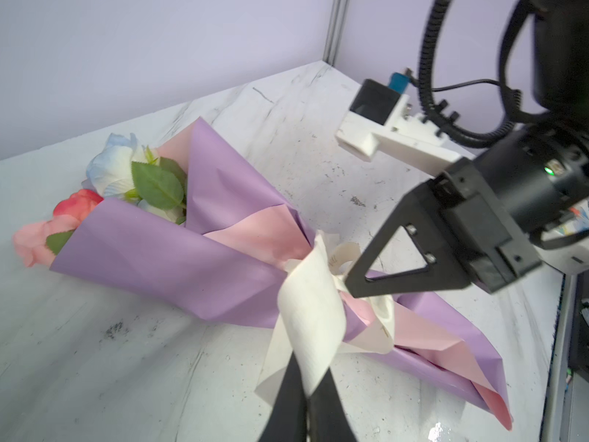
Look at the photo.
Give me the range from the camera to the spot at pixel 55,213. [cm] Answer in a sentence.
The spot at pixel 55,213 lies at roughly 27.4 centimeters from the camera.
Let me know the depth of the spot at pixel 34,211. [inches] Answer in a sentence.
From the viewpoint of this photo, the spot at pixel 34,211 is 13.3 inches away.
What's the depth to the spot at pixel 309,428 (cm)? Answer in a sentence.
Measured from the camera, the spot at pixel 309,428 is 6.6 centimeters away.
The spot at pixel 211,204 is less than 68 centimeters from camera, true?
Yes.
